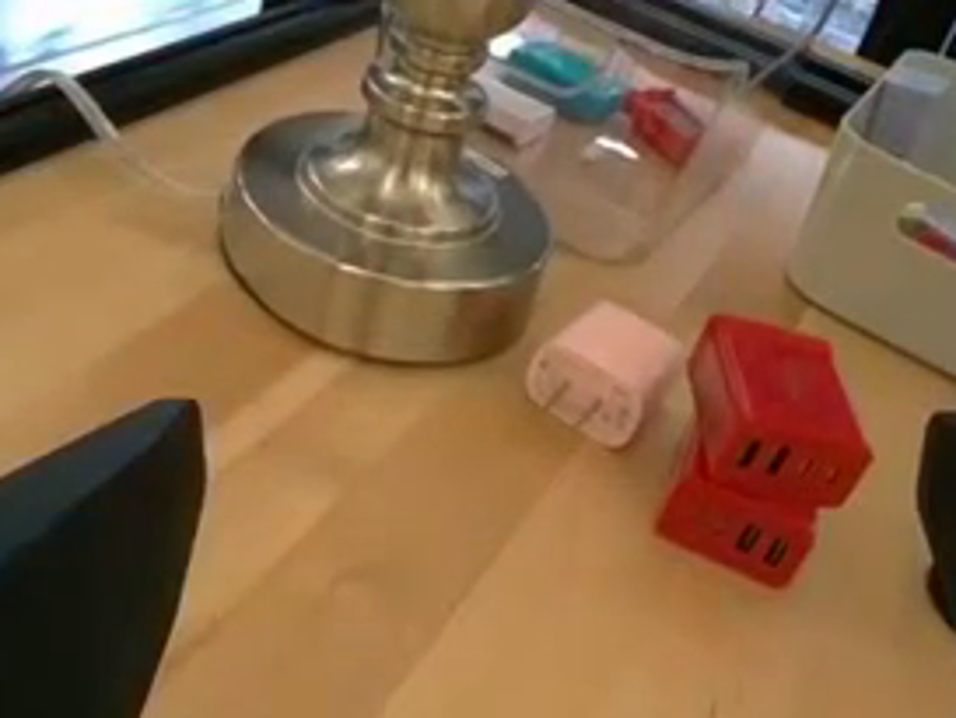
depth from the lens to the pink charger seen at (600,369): 39.3 cm
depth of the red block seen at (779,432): 34.3 cm
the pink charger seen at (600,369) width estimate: 4.1 cm
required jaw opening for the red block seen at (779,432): 5.4 cm
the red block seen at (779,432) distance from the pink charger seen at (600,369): 7.1 cm
